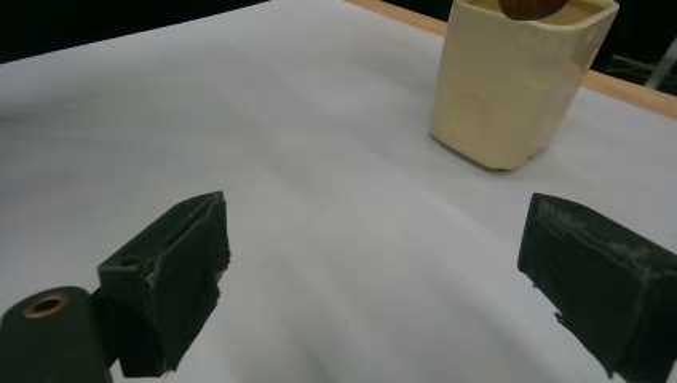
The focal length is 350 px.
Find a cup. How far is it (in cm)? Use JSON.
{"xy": [513, 63], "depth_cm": 20.7}
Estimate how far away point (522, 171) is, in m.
0.267
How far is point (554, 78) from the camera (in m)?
0.207
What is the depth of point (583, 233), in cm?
7.0
